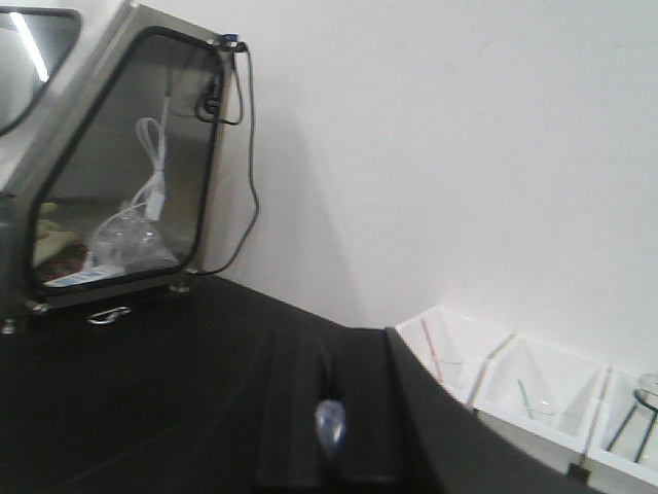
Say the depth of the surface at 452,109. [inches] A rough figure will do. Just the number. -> 38
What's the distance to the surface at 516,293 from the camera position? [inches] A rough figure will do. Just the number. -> 36
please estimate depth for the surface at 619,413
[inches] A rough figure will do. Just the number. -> 30
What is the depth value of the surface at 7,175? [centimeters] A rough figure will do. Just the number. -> 76
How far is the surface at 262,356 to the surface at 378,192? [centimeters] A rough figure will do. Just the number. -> 97
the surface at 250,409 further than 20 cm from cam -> No
